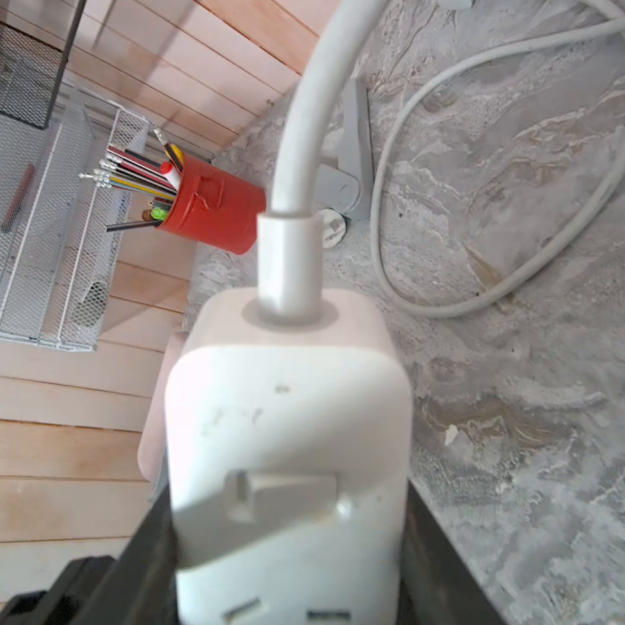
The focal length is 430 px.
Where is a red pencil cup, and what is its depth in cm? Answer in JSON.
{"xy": [219, 203], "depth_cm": 51.4}
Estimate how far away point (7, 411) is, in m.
0.58
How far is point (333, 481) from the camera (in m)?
0.07
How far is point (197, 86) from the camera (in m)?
0.64
